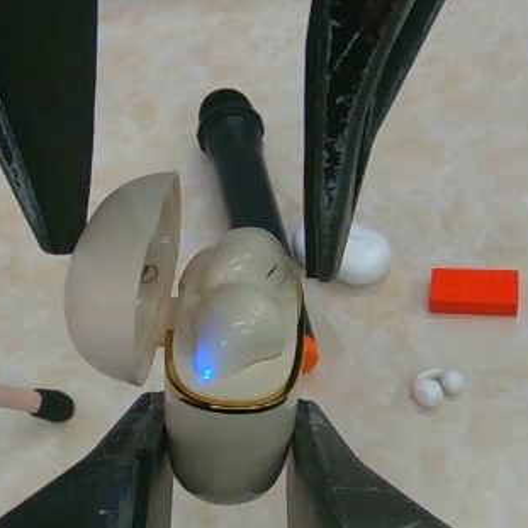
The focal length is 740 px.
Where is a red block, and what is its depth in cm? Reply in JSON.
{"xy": [471, 291], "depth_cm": 43.3}
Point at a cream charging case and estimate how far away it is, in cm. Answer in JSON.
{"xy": [126, 311], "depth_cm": 11.0}
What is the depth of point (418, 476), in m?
0.388
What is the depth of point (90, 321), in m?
0.112
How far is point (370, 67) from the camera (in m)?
0.105
